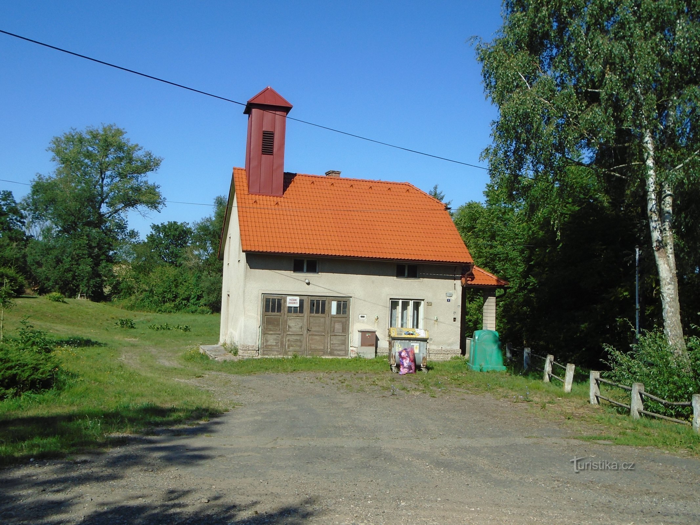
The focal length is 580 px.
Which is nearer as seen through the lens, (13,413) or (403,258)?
(13,413)

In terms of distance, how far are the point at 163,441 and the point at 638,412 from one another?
913 cm

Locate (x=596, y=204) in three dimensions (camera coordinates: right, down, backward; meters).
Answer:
(10.35, -2.44, -24.53)

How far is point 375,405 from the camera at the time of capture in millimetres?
12766

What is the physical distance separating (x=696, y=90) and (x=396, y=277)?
1155 cm

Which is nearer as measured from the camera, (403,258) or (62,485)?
(62,485)

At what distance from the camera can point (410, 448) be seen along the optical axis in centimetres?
888

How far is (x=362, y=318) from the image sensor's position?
2172 cm

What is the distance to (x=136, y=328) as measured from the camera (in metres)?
35.2

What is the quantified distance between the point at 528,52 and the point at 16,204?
6280 centimetres

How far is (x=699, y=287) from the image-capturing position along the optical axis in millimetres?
20125

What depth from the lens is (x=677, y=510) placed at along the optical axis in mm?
6336

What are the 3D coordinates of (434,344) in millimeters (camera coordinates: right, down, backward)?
(3213, 3107, -22188)

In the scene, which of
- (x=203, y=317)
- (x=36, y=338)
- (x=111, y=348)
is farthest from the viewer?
(x=203, y=317)

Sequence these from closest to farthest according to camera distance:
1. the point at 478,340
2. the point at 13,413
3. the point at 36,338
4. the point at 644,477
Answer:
the point at 644,477 → the point at 13,413 → the point at 36,338 → the point at 478,340

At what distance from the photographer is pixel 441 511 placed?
596cm

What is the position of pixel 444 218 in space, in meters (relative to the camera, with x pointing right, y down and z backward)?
(4.03, -1.86, -24.84)

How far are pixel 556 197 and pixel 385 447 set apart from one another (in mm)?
11112

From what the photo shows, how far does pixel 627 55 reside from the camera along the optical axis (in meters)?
14.2

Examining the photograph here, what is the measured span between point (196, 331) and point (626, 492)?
3008cm

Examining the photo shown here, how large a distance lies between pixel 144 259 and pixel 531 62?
66.6 m

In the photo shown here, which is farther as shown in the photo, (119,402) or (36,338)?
(36,338)

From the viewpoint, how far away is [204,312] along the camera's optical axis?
52.2m
